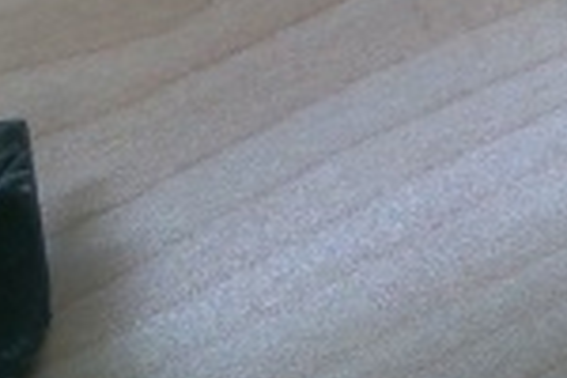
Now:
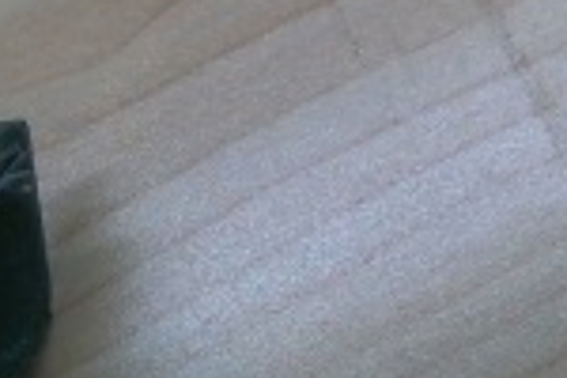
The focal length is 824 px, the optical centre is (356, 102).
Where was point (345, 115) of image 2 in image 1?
[415, 85]
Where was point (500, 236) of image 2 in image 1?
out of view
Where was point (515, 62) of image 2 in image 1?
out of view
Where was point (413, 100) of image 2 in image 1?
[482, 72]
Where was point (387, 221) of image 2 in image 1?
[455, 188]
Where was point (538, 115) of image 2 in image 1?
out of view
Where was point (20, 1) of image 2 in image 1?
out of view
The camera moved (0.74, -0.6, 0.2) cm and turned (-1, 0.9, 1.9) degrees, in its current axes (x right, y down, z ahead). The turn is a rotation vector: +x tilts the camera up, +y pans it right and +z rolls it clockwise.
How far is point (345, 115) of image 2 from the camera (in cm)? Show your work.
Match in image 1: (415, 85)
Lens distortion: small
With the camera's turn undone = (415, 85) rotated by (1, -0.9, -1.9) degrees = (401, 69)
Shift in x = 401 - 345 = 56 px
Pixels from centre = 401 - 356 = 45 px
Depth = (focal length * move right - pixels from centre * move ahead) / shift = (824 * 0.74 - 45 * 0.2) / 56 = (609.76 - 9) / 56 = 600.76 / 56 = 10.7 cm
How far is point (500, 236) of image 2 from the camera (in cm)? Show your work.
Match in image 1: out of view, so can't triangulate
Estimated depth ~ 10.1 cm
